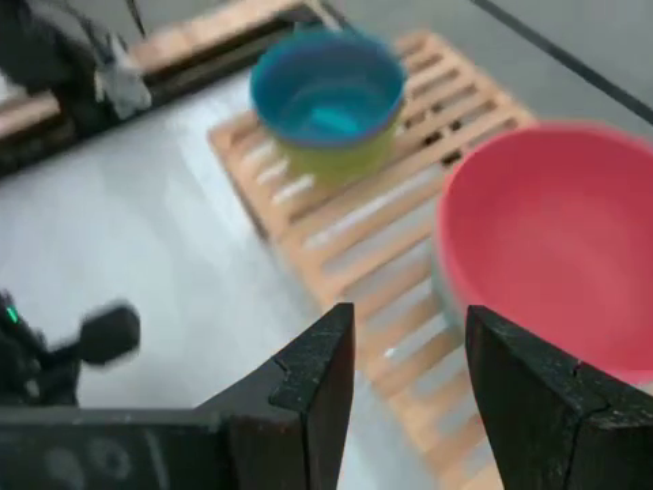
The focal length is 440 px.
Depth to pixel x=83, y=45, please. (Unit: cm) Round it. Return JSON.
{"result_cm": 61}

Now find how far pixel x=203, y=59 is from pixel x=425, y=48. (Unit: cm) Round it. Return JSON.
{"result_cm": 44}

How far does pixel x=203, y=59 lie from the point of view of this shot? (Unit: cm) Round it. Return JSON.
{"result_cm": 75}

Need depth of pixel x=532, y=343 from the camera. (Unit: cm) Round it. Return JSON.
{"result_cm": 8}

